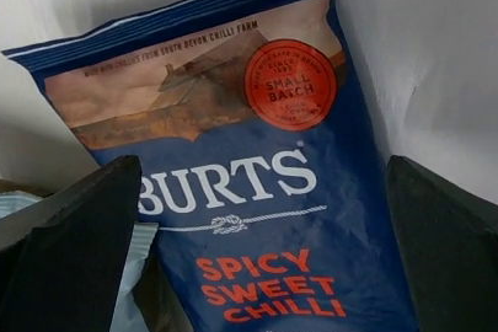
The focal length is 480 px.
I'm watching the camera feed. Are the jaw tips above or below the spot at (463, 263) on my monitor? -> Above
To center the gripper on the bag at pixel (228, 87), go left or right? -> Left
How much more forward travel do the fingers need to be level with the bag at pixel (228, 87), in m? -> About 0.025 meters
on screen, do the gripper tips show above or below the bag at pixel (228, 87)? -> Below
